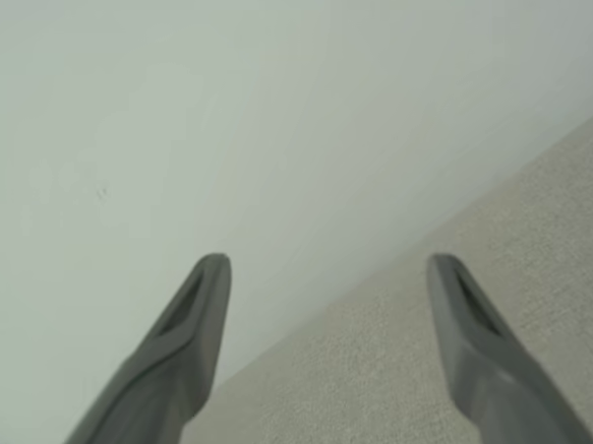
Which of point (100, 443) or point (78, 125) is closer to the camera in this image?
point (100, 443)

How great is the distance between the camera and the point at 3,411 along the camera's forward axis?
3.019 ft

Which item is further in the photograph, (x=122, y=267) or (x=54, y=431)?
(x=54, y=431)

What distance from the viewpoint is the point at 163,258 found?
725mm

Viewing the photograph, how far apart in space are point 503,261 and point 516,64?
32.1 centimetres

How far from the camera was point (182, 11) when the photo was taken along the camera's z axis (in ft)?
1.89

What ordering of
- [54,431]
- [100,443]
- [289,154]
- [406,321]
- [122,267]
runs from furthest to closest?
1. [54,431]
2. [122,267]
3. [289,154]
4. [406,321]
5. [100,443]

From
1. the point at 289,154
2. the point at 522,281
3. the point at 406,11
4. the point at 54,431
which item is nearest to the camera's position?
the point at 522,281

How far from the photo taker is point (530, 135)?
58.3 centimetres

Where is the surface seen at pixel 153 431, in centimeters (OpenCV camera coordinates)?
(-2.1, 3.1, 7.2)

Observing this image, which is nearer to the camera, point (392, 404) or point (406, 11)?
point (392, 404)

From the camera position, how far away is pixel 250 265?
2.333ft

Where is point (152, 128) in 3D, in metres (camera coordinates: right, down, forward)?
(-0.182, -0.118, 0.640)

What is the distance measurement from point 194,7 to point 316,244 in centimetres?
32.7

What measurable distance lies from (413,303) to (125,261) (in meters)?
0.49

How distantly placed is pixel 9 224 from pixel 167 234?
234 mm

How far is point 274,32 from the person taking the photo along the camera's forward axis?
0.57m

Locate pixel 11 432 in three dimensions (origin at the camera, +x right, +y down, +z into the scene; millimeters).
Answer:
(-544, 402, 945)

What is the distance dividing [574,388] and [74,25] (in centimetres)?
62.1

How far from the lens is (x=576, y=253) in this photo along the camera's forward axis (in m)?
0.28

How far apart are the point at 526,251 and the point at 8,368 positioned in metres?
0.88

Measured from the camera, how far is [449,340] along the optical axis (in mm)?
86

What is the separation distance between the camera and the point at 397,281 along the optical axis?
42.4 cm
